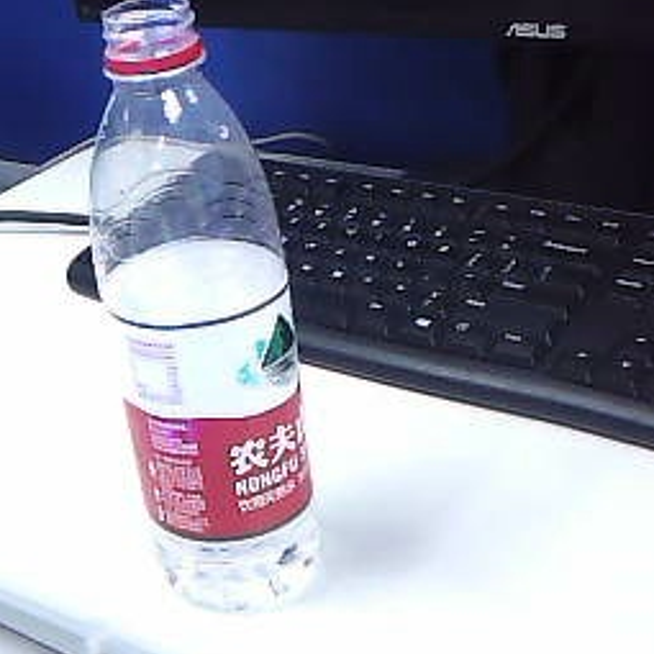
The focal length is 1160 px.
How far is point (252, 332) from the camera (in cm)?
37.7
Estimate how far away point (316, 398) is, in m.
0.556
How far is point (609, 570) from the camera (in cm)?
42.8
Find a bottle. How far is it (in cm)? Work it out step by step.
Location: (188, 237)
Endpoints: (114, 320), (285, 286)
Size in the image = √((285 - 114)² + (320 - 286)²) = 174 px
Real size ≈ 5.7 cm
Depth = focal length × real size / size in the image = 1160 × 5.7 / 174 = 38.0 cm
